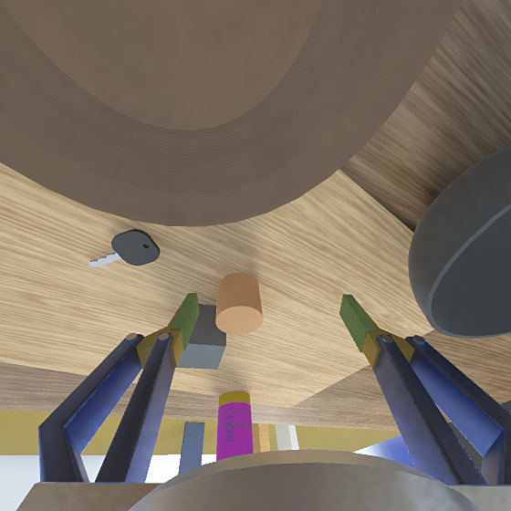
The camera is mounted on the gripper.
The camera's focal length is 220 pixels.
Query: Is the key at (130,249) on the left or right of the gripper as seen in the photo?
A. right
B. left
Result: B
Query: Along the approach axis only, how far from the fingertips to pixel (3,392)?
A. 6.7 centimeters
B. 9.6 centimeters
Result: A
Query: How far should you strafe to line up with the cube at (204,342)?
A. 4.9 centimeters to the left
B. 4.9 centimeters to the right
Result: A
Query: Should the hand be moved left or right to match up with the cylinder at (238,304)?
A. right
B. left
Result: B
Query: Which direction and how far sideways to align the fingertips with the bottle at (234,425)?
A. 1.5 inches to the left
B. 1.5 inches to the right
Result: A
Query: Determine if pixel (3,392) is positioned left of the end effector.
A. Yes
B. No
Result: A
